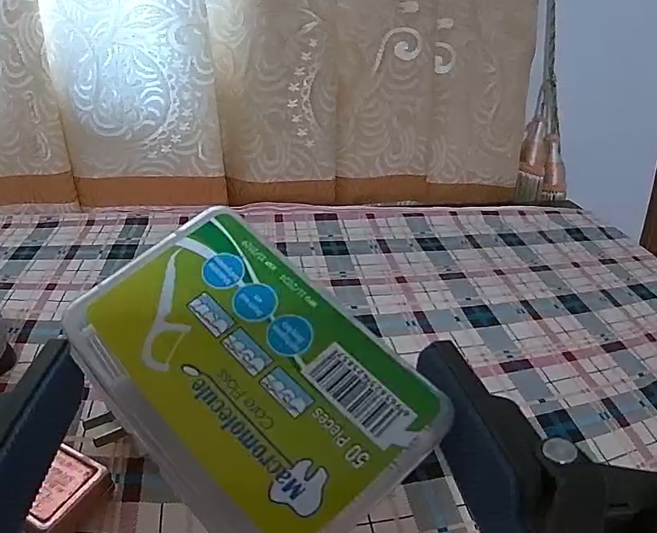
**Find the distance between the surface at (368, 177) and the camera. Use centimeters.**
About 47.5 cm from the camera.

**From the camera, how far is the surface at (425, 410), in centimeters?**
Estimated at 9.5 cm.

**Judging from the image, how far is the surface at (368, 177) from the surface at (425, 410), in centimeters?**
Estimated: 39.7 cm.

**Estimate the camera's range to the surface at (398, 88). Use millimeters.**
Close to 431 mm.

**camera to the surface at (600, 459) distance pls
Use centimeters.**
About 21.2 cm from the camera.

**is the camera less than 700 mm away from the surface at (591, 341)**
Yes

